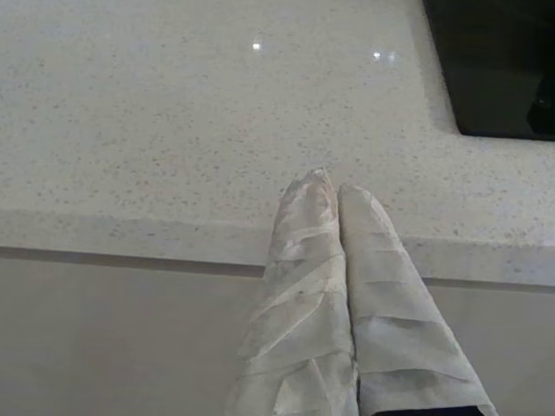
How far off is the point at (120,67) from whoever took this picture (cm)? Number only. 45.6
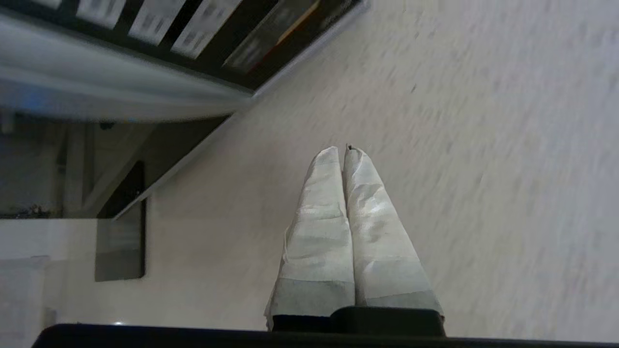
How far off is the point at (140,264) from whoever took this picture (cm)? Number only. 42.0
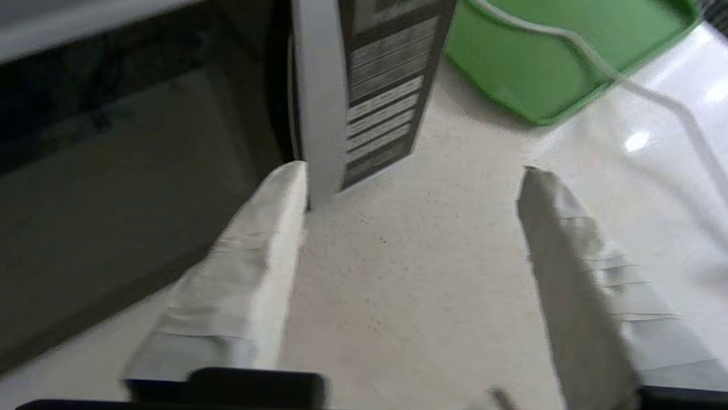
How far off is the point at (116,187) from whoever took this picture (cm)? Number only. 21.9
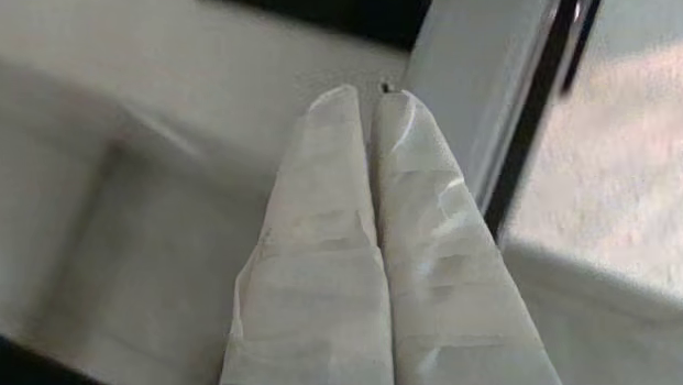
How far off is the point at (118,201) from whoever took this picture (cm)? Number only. 150.1
